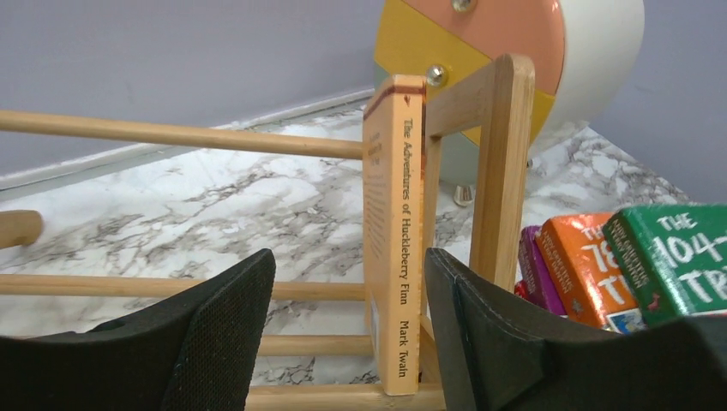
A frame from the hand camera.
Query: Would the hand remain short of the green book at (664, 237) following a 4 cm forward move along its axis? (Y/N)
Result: N
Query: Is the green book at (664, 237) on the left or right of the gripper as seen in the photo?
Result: right
